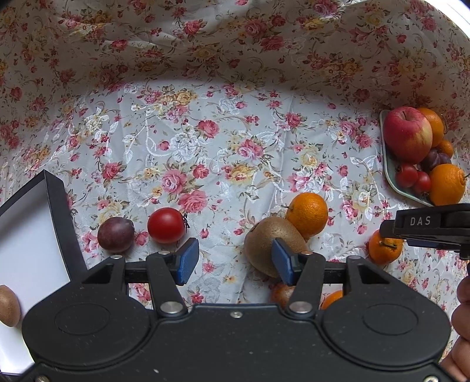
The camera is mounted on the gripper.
Straight-line distance, the dark plum at (115, 234) to the brown kiwi at (264, 244): 0.133 meters.
The span of the red tomato from edge to edge is 0.034 meters.
Seen from the camera, the brown kiwi lies at a depth of 0.167 meters.
